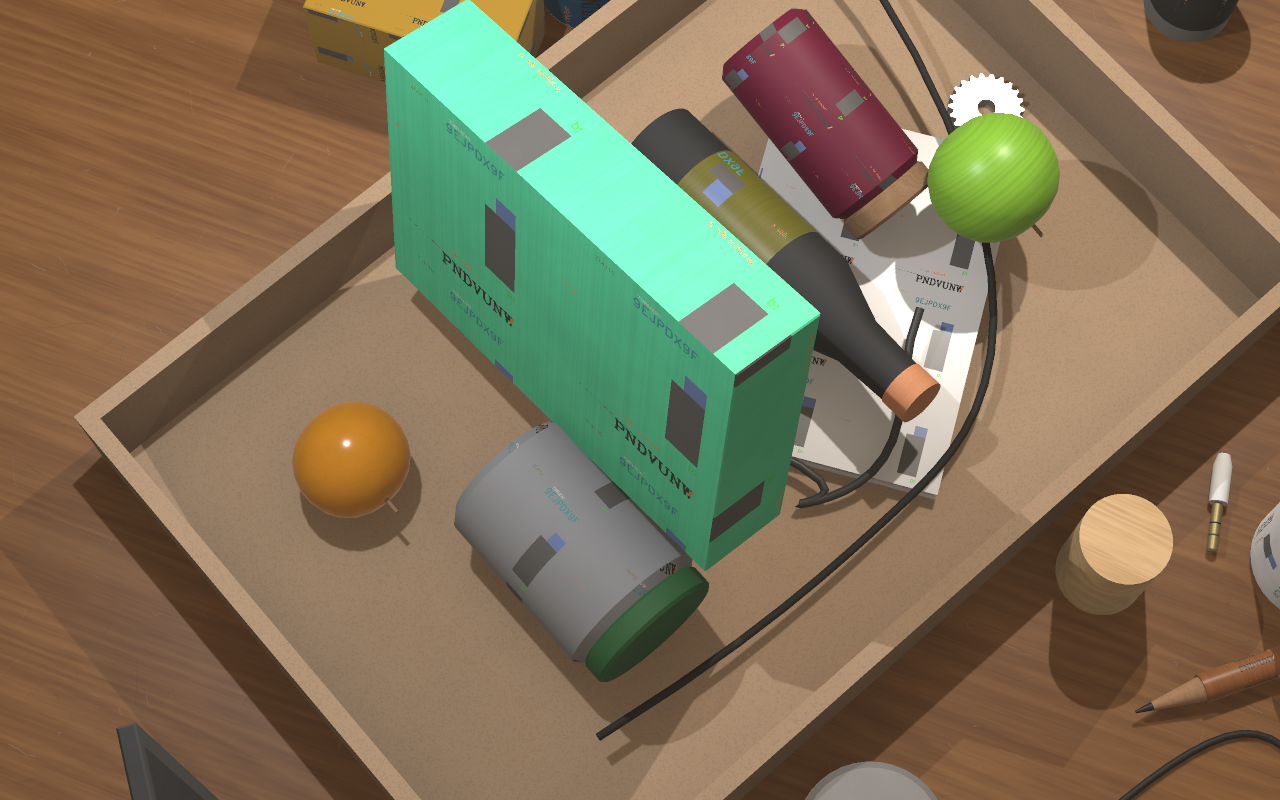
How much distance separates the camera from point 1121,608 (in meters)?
1.335

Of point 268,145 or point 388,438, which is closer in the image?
point 388,438

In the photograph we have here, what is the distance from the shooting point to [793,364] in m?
1.138

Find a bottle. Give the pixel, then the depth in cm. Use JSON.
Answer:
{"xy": [789, 257], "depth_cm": 133.0}

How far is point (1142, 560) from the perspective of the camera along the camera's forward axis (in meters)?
1.278

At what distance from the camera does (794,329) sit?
1113 millimetres

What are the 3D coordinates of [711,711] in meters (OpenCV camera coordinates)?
(0.041, 0.178, 1.321)

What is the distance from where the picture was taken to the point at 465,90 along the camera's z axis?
1.187 metres

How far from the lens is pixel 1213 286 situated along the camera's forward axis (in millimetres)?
1406

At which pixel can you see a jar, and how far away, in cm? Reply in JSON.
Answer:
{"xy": [578, 552], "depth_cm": 125.9}

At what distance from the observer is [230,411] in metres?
1.376

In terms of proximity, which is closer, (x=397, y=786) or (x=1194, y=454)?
(x=397, y=786)

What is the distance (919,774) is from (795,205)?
0.351 meters

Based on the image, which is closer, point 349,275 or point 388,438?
point 388,438

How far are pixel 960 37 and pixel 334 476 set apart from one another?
489 millimetres

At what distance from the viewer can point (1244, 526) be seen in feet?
4.467

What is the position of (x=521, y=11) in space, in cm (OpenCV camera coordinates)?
(-7.1, -23.3, 138.3)

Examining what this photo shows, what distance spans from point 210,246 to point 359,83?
0.461 ft

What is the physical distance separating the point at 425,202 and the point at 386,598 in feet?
0.777
